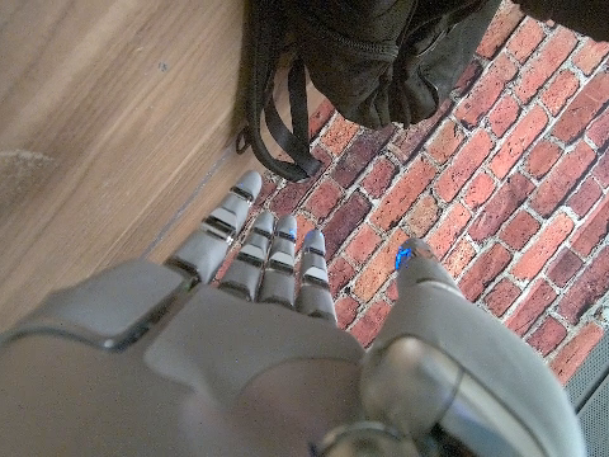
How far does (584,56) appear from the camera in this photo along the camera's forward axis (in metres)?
0.68

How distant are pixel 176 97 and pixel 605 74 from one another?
0.95 metres

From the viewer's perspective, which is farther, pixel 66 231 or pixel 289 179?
pixel 289 179

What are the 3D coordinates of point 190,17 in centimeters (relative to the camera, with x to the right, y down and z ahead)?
(-8.1, -13.9, 20.6)

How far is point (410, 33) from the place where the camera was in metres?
0.27

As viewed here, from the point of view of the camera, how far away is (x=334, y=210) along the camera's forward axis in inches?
27.17

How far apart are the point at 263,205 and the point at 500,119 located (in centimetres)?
59.8

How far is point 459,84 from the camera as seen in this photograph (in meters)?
0.67

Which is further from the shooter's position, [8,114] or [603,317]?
[603,317]

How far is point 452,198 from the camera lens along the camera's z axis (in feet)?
2.24

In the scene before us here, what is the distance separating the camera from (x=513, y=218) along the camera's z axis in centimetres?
68.9

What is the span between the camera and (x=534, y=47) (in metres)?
0.68

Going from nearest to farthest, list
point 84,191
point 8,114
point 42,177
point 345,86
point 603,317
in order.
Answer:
point 8,114
point 42,177
point 84,191
point 345,86
point 603,317

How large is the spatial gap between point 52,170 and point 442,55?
1.303 ft

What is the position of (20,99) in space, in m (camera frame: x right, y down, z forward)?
(-0.149, -0.062, 0.150)

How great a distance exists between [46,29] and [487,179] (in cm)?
78.9

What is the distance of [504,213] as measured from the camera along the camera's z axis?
69.0 cm

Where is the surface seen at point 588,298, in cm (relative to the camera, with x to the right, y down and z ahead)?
(68.4, 15.9, 67.4)

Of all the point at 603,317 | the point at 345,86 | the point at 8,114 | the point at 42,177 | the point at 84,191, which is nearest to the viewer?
the point at 8,114

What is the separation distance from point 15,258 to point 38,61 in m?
0.15

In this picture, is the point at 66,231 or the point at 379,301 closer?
the point at 66,231

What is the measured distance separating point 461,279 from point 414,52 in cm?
56.6

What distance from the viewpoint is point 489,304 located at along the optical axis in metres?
0.69
